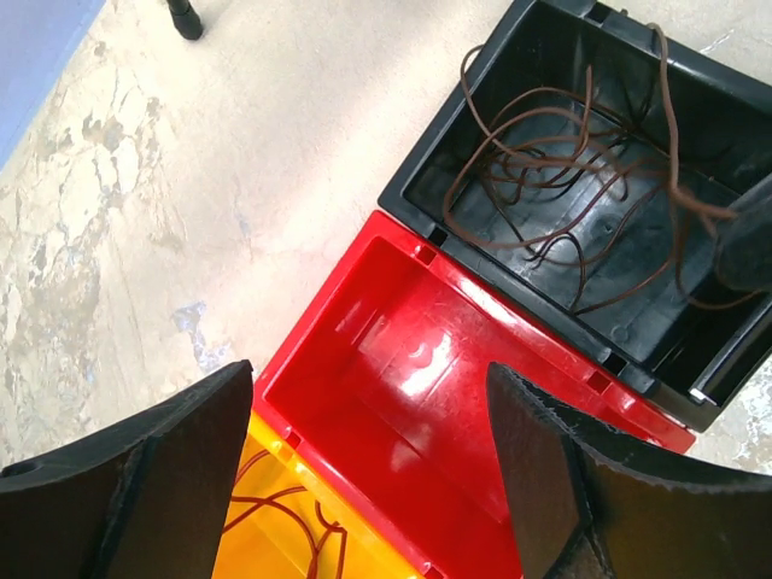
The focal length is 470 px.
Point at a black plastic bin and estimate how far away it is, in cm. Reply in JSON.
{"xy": [688, 356], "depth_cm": 22.5}
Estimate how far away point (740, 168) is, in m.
0.213
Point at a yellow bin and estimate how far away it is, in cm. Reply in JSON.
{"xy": [267, 545], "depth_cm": 30.9}
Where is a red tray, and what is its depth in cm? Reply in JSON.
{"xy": [374, 385], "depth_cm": 29.9}
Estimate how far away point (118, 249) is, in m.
0.375
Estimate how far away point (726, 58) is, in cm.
24.1
